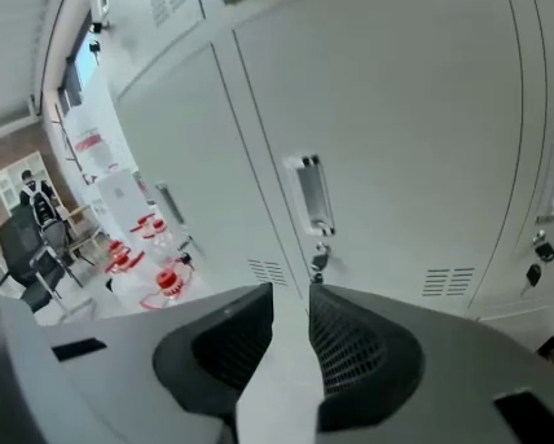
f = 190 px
### What's the distance to the vertical handle near [312, 194] from the camera position? (in centimetres)
Approximately 24.7 centimetres.

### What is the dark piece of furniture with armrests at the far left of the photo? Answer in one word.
Chair

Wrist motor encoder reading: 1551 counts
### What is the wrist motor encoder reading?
The wrist motor encoder reads 1551 counts.

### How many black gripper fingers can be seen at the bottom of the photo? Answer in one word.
Two

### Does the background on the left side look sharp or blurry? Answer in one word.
Blurry

